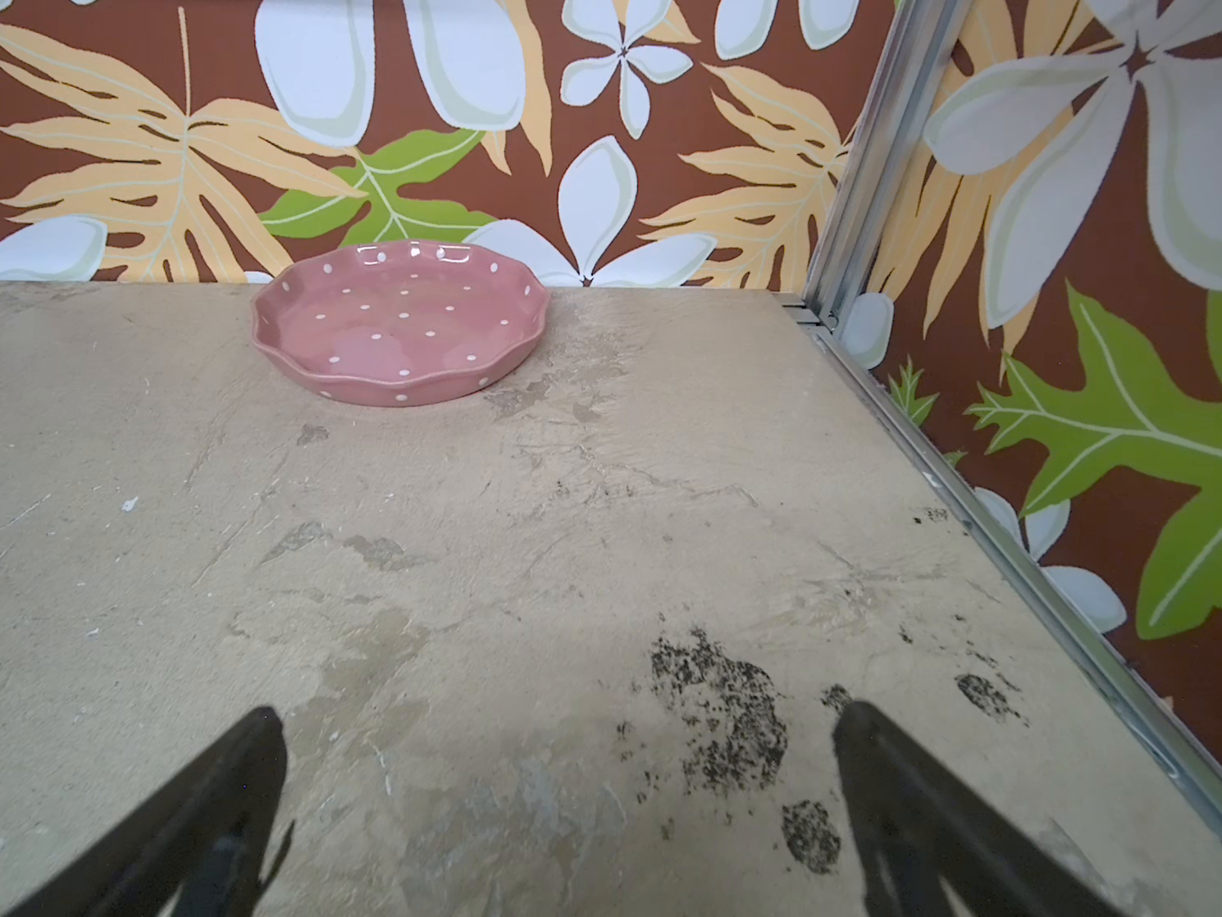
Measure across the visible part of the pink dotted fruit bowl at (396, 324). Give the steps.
Physical size: about 18.6 cm
Edge pixels: (253, 323), (544, 323)
Size in pixels = 544 - 253 = 291 px
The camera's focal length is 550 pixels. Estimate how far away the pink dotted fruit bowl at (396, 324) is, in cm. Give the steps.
Depth = focal length * physical size / size in pixels = 550 * 18.6 / 291 = 35.2 cm
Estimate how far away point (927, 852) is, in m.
0.068
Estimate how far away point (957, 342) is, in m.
0.388
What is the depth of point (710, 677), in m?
0.213
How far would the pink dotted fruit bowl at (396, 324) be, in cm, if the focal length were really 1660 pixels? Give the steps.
Depth = focal length * physical size / size in pixels = 1660 * 18.6 / 291 = 106.1 cm
